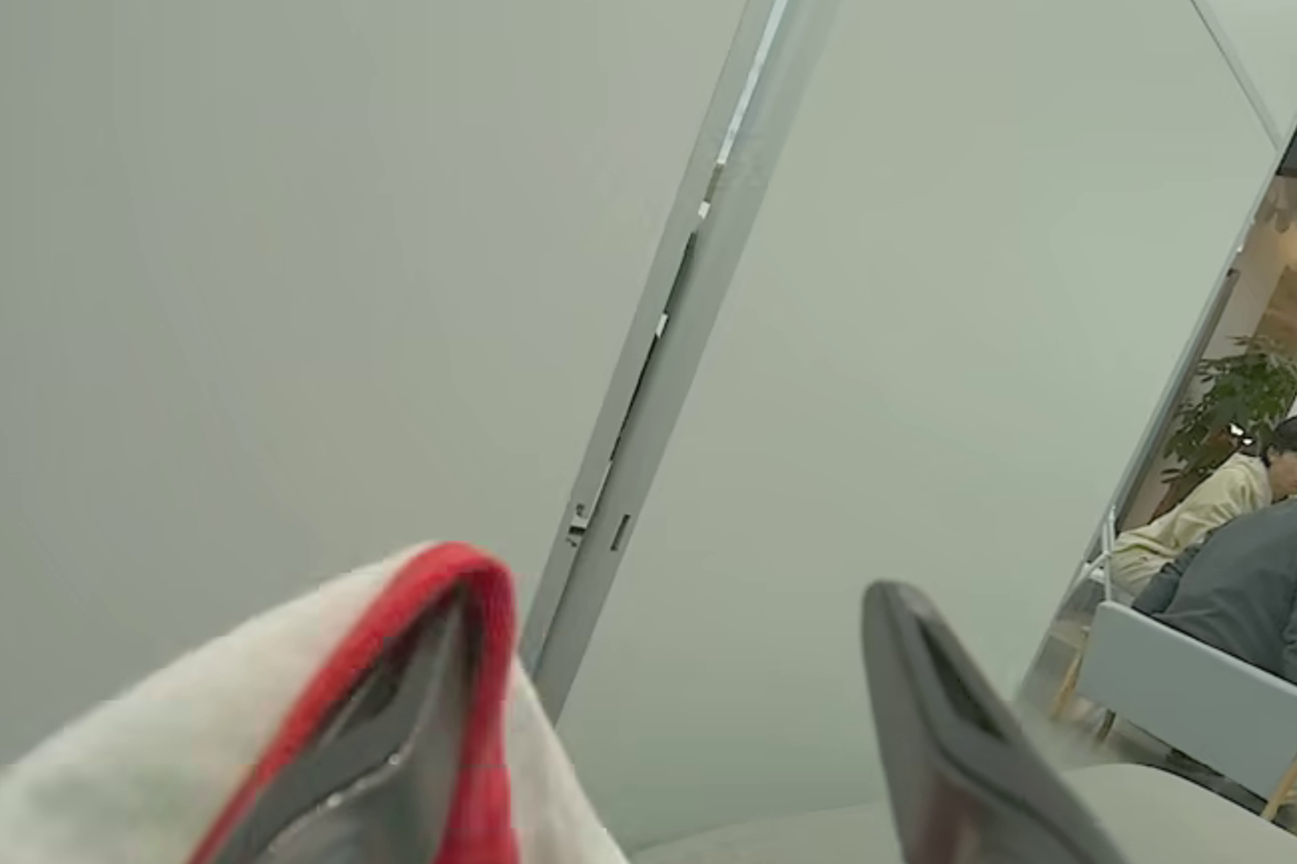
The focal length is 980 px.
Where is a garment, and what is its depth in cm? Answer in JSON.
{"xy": [1140, 545], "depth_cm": 325.4}
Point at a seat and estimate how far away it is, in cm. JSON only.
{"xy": [1174, 685], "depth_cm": 264.9}
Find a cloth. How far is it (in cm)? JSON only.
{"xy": [1254, 585], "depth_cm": 259.8}
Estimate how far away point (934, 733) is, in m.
0.081
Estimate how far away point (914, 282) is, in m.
0.954
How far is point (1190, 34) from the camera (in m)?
1.069
